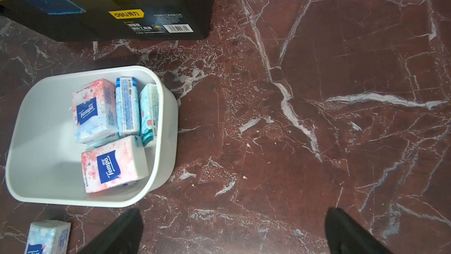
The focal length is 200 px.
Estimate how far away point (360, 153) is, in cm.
23.9
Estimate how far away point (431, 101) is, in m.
0.23
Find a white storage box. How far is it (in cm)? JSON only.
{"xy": [43, 163], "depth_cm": 31.4}
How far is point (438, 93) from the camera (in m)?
0.23
